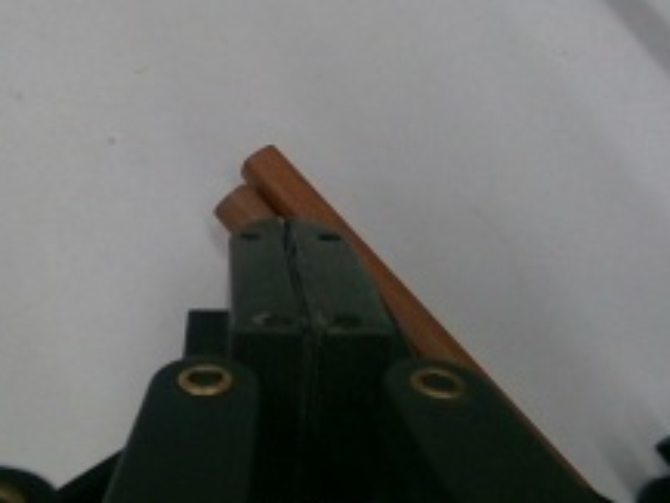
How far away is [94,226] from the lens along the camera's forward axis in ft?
0.380

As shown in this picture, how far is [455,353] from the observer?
10.3 cm

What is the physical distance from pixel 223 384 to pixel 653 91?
11.6 centimetres

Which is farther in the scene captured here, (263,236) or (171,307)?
(171,307)

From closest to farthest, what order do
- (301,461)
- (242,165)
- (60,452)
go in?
(301,461), (60,452), (242,165)

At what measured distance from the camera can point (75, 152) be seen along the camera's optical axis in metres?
0.121

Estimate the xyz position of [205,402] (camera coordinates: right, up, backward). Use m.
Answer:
(-0.012, -0.014, -0.063)

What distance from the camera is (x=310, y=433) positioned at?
0.075m

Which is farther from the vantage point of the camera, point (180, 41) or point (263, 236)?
point (180, 41)

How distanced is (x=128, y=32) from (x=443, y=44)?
66 mm

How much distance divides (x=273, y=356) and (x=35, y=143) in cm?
7.7

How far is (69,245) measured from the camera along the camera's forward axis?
0.114 metres

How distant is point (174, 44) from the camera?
13.5cm

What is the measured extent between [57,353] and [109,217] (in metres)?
0.026

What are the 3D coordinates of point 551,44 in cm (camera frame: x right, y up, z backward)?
(4.4, 4.3, -14.6)

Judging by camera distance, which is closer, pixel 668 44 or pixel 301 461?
pixel 301 461

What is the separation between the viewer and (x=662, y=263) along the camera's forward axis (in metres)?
0.128

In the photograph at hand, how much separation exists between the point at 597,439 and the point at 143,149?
0.091 meters

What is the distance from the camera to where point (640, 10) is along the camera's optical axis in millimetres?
153

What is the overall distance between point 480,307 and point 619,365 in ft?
0.076

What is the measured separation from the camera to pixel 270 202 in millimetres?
108

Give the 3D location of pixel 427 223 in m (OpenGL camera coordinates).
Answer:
(0.016, 0.005, -0.125)

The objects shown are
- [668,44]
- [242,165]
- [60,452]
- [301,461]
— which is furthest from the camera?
[668,44]
